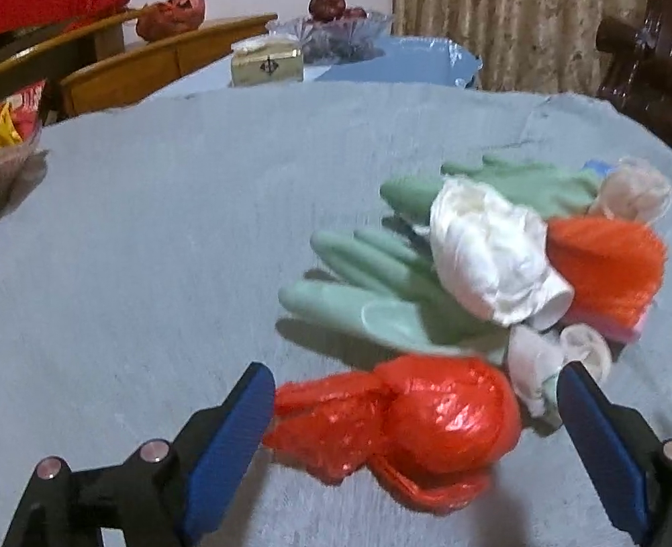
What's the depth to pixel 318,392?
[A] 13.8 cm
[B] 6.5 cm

[A]

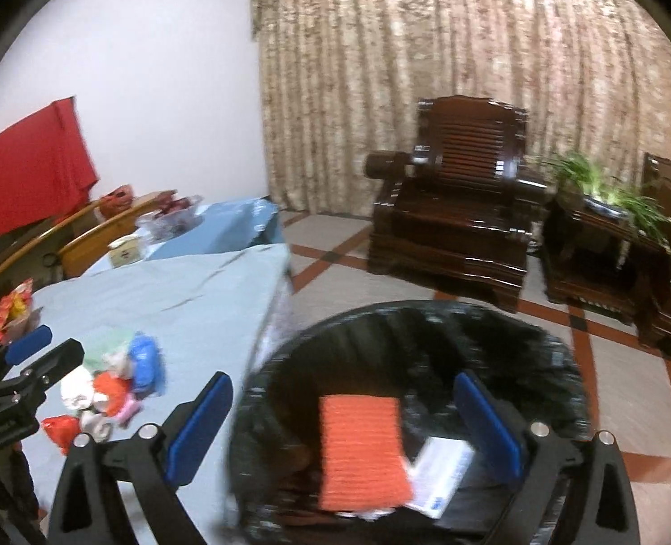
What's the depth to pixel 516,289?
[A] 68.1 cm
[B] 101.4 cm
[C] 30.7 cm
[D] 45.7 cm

[B]

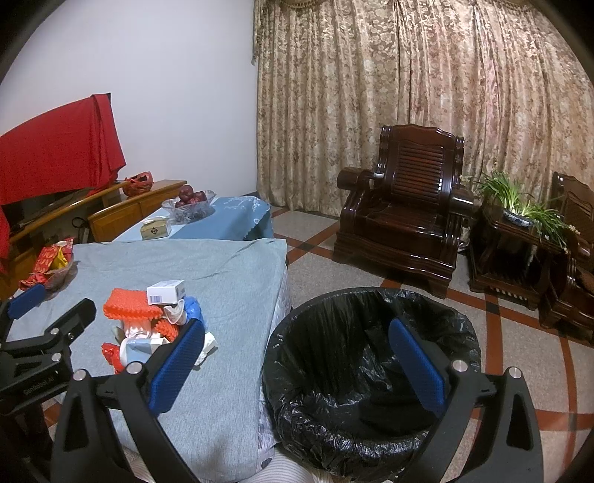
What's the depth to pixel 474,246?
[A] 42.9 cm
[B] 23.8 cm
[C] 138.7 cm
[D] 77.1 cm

[C]

